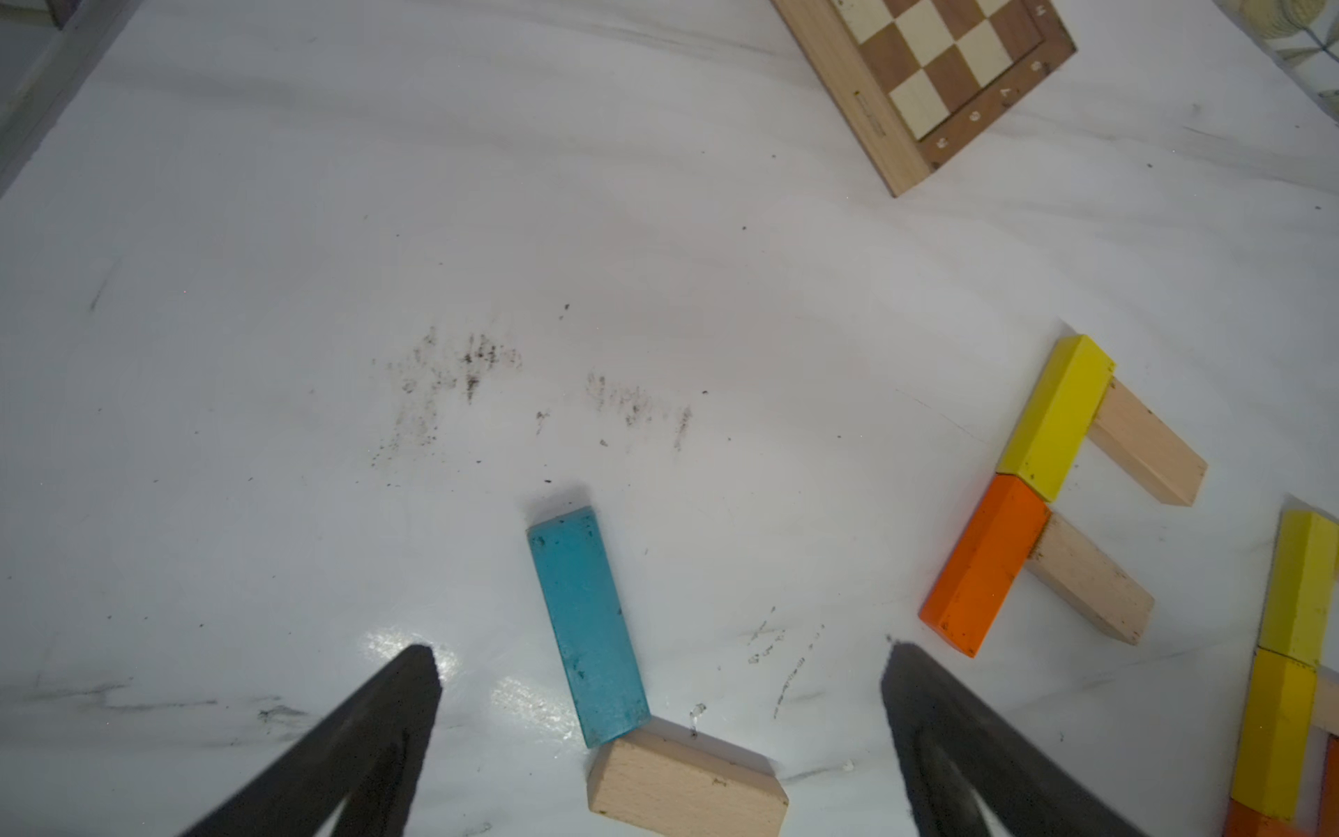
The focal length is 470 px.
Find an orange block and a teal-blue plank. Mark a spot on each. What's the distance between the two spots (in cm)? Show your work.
Orange block: at (1006, 524), depth: about 25.0 cm
Teal-blue plank: at (565, 542), depth: about 19.9 cm
Difference in the image plane: about 22.4 cm
Depth difference = 25.0 - 19.9 = 5.1 cm
Total distance = sqrt(difference in the image plane^2 + depth difference^2) = sqrt(22.4^2 + 5.1^2) = 23.0 cm
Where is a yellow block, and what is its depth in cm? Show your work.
Position in the image: (1048, 434)
Edges: (1026, 482), (1093, 342)
Apparent size = sqrt((1093 - 1026)^2 + (482 - 342)^2) = 155 px
True size: about 8.8 cm
Depth = focal length * true size / apparent size = 470 * 8.8 / 155 = 26.7 cm
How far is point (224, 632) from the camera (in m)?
0.18
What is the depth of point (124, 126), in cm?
18.4
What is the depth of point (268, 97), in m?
0.20
